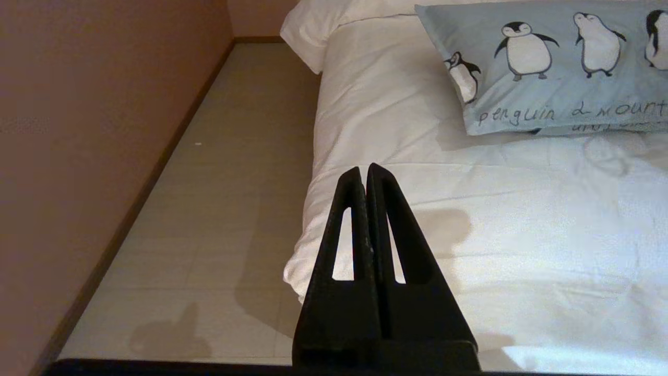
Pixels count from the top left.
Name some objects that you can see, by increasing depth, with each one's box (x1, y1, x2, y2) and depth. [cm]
1. white bed: [282, 0, 668, 374], 40.4 cm
2. blue penguin pillow: [415, 0, 668, 135], 48.3 cm

